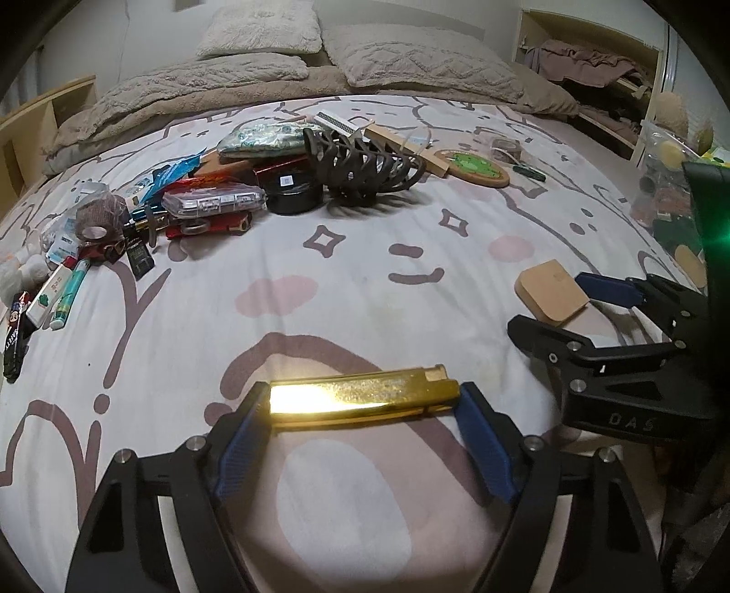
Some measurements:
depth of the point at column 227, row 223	7.0 in
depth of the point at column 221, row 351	4.8 in
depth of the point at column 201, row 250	6.8 in
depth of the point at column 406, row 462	3.8 in
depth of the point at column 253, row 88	19.2 in
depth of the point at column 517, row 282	6.1 in
